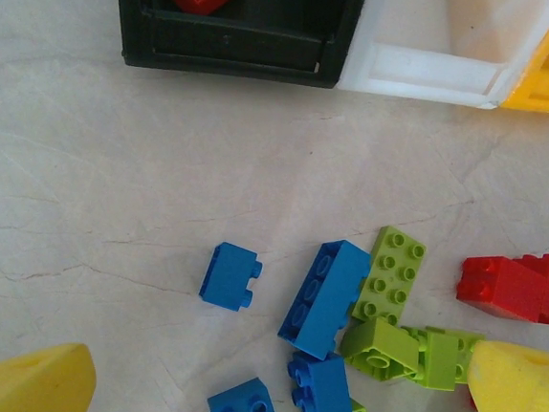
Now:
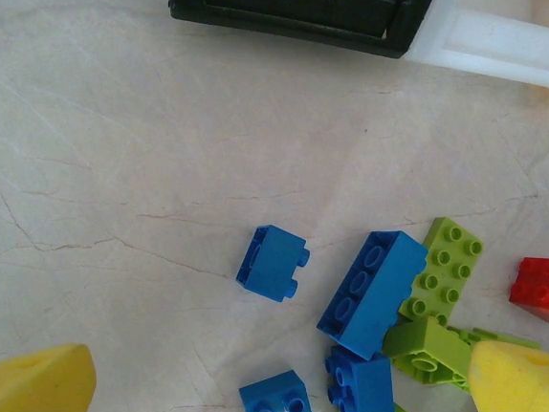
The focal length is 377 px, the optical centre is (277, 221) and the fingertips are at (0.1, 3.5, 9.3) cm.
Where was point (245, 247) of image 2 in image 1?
[205, 265]
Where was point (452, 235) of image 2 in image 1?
[396, 241]
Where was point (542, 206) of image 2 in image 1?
[478, 210]
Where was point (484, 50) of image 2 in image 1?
[406, 77]
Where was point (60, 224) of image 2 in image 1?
[30, 254]
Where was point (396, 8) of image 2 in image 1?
[322, 46]
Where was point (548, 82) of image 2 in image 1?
[467, 102]
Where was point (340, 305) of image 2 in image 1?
[296, 312]
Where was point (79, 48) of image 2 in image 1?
[44, 95]
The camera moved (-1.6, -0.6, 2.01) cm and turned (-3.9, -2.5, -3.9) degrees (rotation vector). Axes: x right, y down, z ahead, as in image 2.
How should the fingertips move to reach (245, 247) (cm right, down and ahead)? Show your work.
Match in image 1: (205, 265)
Lens distortion: small
With the camera's turn undone = (205, 265) rotated by (3.9, 2.5, 3.9) degrees = (220, 235)
Parallax in x = 220 - 245 = -25 px
Pixels from centre = 220 - 277 = -57 px
Depth = (focal length · move right - pixels from centre · move ahead) / parallax = (377 · (-1.6) - (-57) · 2.01) / (-25) = (-603.2 - (-114.57)) / (-25) = -488.63 / (-25) = 19.5 cm
Right of the camera = (x - centre x) · depth / focal length = (245 - 277) · 19.5 / 377 = -1.7 cm
Down from the camera = (y - centre y) · depth / focal length = (247 - 221) · 19.5 / 377 = 1.3 cm
Offset = (right, down, depth) - fingertips = (-1.7, 1.3, 19.5) - (0.1, 3.5, 9.3) = (-1.8, -2.2, 10.2) cm
Would the fingertips close on that exact spot? no
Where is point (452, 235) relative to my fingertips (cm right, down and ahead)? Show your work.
Match in image 1: (396, 241)
Lens distortion: small
With the camera's turn undone = (396, 241) rotated by (3.9, 2.5, 3.9) degrees = (413, 224)
Parallax in x = 413 - 452 = -39 px
Pixels from centre = 413 - 277 = 136 px
Depth = (focal length · move right - pixels from centre · move ahead) / parallax = (377 · (-1.6) - 136 · 2.01) / (-39) = (-603.2 - 273.36) / (-39) = -876.56 / (-39) = 22.5 cm
Right of the camera = (x - centre x) · depth / focal length = (452 - 277) · 22.5 / 377 = 10.4 cm
Down from the camera = (y - centre y) · depth / focal length = (235 - 221) · 22.5 / 377 = 0.8 cm
Offset = (right, down, depth) - fingertips = (10.4, 0.8, 22.5) - (0.1, 3.5, 9.3) = (10.3, -2.7, 13.2) cm
Would the fingertips close on that exact spot? no
